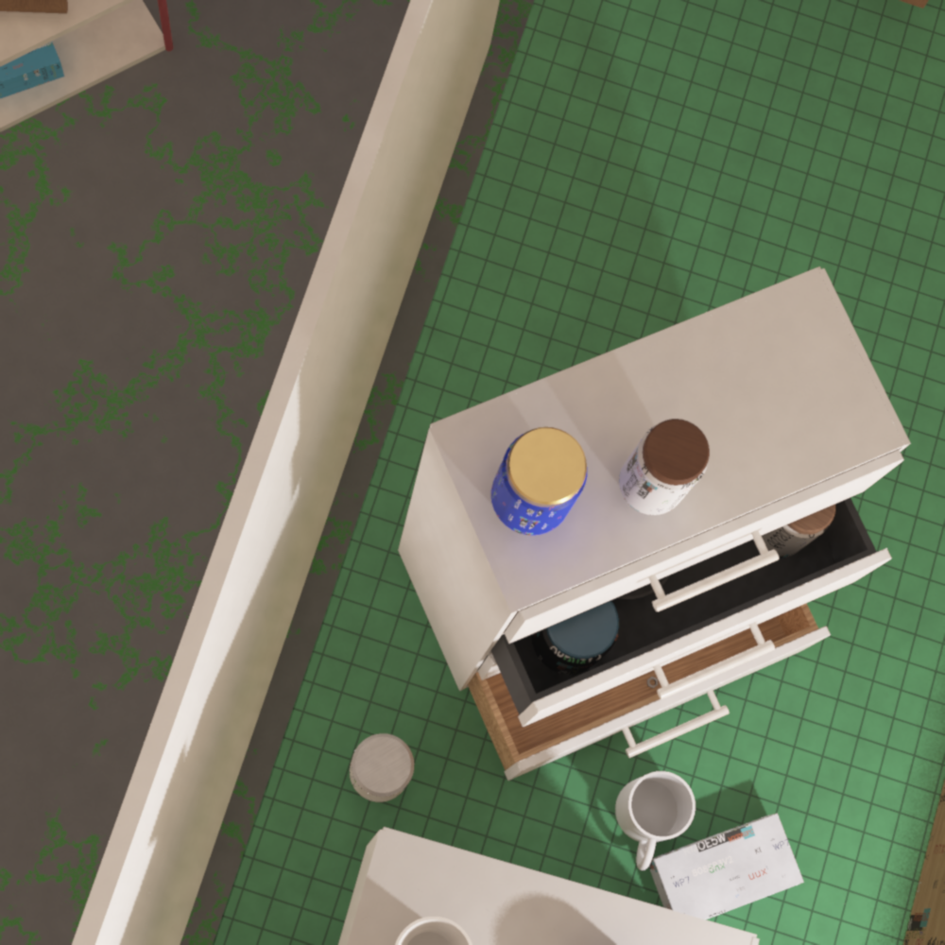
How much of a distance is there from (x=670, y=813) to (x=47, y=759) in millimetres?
1119

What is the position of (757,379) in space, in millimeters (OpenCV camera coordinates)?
(280, -91, 1887)

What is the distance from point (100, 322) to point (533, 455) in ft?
5.429

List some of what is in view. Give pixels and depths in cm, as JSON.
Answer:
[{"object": "jar", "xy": [577, 640], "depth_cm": 200.0}]

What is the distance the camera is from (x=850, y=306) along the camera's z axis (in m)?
2.576

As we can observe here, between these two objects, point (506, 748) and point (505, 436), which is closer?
point (505, 436)

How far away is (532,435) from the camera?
171.8 cm

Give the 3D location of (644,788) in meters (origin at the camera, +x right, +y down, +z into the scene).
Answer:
(0.215, 0.395, 2.401)

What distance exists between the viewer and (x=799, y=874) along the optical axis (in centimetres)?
234.6

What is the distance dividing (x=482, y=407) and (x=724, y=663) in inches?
16.53

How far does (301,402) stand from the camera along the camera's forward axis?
6.600 feet

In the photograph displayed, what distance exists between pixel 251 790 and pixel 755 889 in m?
0.998

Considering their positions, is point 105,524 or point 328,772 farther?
point 105,524

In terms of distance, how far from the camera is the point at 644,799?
239.8cm

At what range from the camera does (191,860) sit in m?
2.626

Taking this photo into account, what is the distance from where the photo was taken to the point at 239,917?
7.637 ft

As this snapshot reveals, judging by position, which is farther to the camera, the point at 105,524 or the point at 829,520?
the point at 105,524

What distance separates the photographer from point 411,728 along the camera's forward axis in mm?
2398
